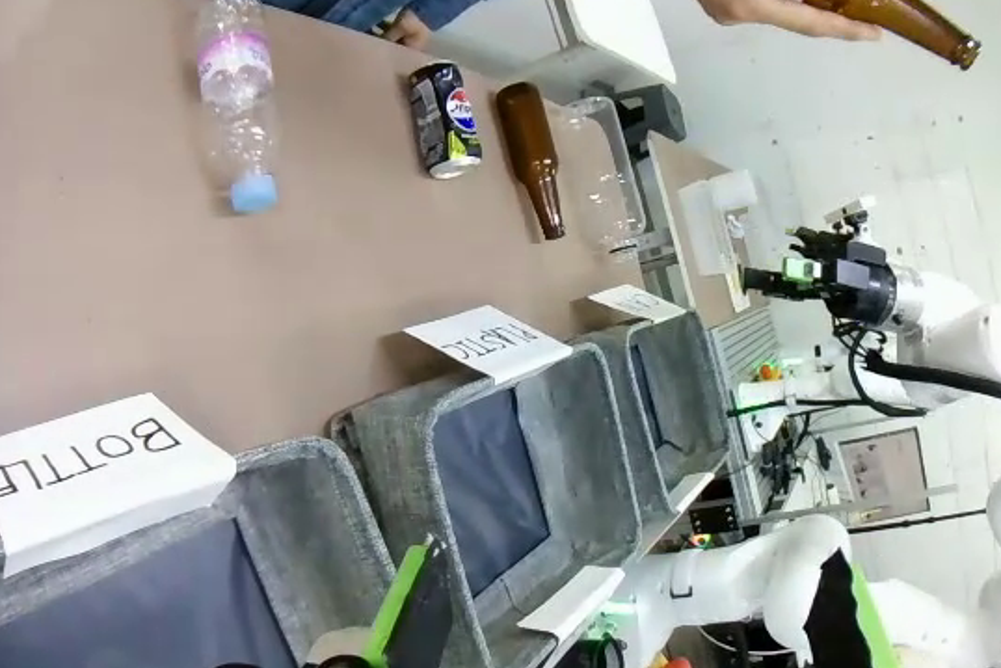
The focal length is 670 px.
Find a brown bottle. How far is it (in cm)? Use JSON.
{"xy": [520, 103], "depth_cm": 78.1}
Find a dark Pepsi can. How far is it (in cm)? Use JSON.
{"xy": [445, 123], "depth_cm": 64.9}
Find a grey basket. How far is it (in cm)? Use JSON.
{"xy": [570, 421], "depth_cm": 68.9}
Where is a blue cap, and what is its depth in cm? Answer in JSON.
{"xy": [252, 196], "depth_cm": 45.7}
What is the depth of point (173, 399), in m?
0.38
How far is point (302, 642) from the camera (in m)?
0.40
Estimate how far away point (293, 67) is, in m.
0.53
